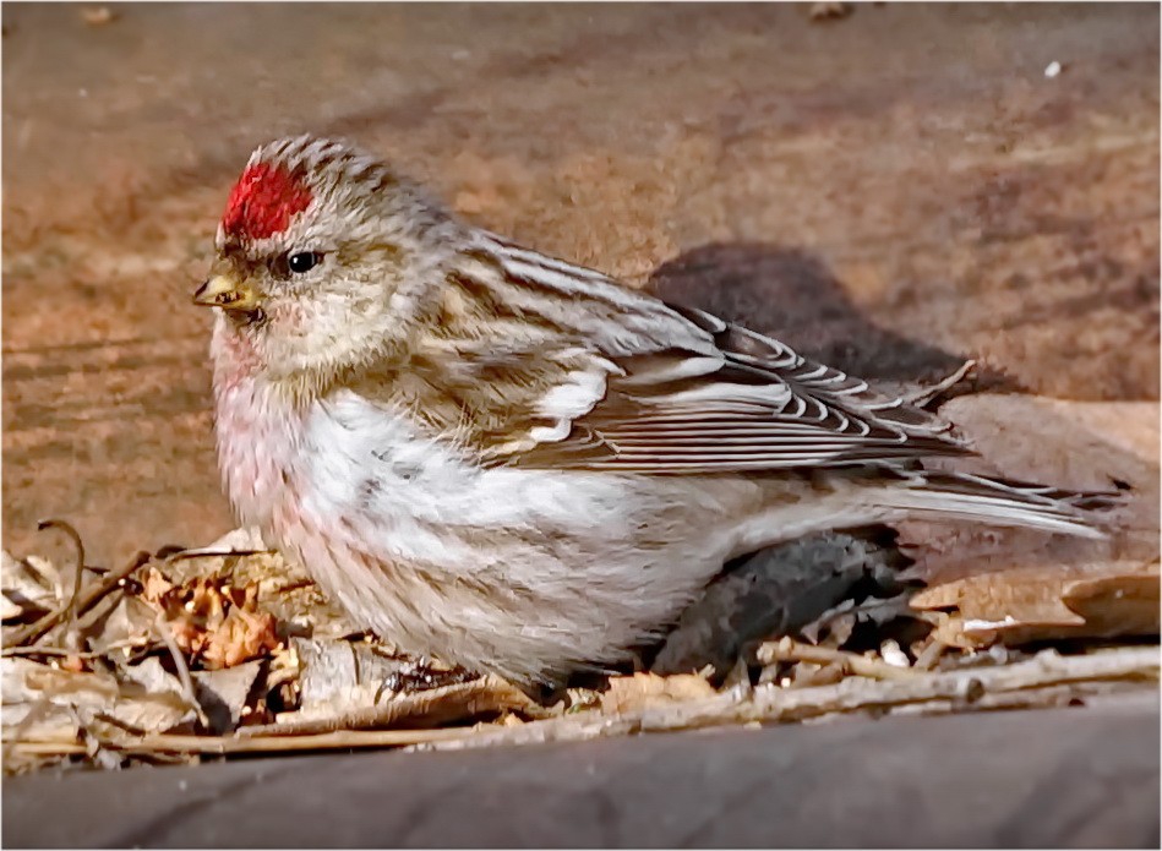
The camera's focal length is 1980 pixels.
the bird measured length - 12.0cm.
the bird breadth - 5.5cm.
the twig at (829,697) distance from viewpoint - 22.8cm.
